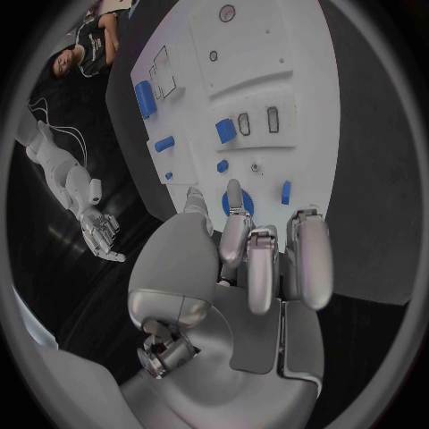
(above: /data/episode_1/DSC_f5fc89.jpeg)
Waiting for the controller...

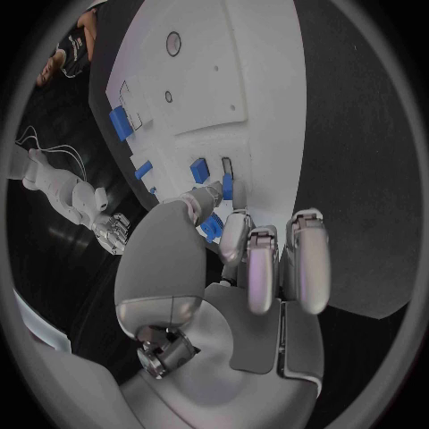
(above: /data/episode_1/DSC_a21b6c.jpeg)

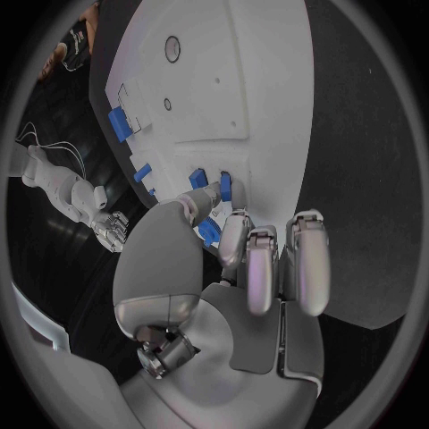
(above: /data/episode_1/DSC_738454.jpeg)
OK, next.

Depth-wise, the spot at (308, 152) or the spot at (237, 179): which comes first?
the spot at (308, 152)
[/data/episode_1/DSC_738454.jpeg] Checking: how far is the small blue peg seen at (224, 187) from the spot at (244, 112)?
about 0.059 m
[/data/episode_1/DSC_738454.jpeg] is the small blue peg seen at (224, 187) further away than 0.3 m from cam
no
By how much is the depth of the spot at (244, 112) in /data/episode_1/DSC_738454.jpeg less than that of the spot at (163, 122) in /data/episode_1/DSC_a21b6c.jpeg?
0.072 m
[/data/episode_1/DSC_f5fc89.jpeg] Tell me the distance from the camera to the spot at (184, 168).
about 0.234 m
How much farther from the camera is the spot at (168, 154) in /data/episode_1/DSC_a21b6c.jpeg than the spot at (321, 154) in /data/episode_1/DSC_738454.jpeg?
0.126 m
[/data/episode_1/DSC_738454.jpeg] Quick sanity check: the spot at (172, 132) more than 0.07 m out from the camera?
yes
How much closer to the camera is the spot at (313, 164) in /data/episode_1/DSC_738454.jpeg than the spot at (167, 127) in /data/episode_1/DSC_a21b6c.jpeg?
0.078 m
